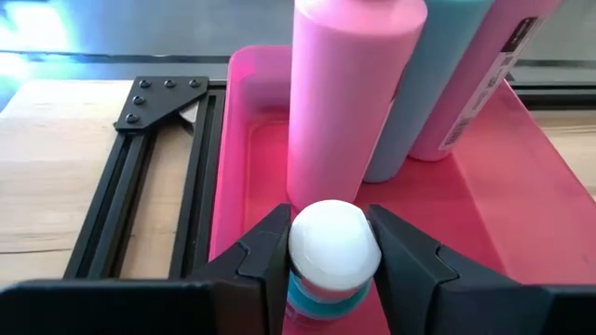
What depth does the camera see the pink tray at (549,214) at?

6.7 inches

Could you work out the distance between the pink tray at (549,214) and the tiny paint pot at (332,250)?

6.2 inches

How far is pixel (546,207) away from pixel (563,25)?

117.7 inches

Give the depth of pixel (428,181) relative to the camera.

9.1 inches

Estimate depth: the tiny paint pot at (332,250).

3.4 inches

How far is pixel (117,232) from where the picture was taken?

7.1 inches

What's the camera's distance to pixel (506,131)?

7.9 inches

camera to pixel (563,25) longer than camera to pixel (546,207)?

yes

